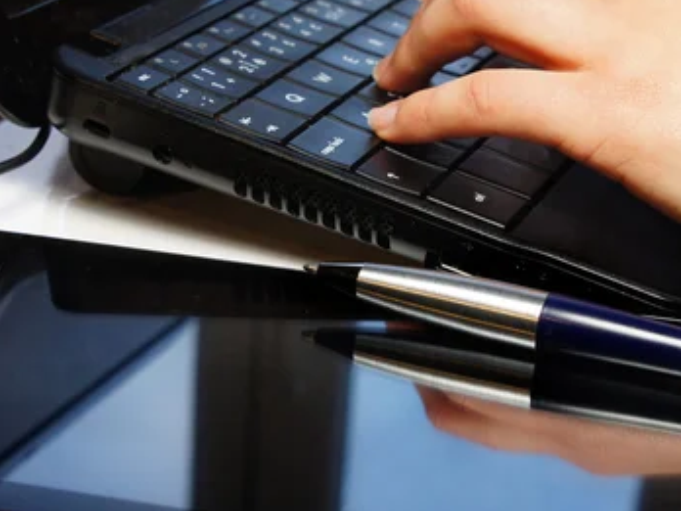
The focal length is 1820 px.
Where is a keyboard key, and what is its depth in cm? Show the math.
Pixel: (478, 198)
Opposite edges: (437, 186), (519, 210)
Size in the image = √((519 − 437)² + (210 − 186)²) = 85 px
Real size ≈ 1.7 cm
Depth = focal length × real size / size in the image = 1820 × 1.7 / 85 = 36.4 cm
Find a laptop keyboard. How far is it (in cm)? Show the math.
Pixel: (335, 65)
Opposite edges: (128, 69), (566, 163)
Size in the image = √((566 − 128)² + (163 − 69)²) = 448 px
Real size ≈ 9.9 cm
Depth = focal length × real size / size in the image = 1820 × 9.9 / 448 = 40.2 cm
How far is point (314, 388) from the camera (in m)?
0.334
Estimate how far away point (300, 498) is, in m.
0.304
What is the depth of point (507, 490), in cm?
30.9
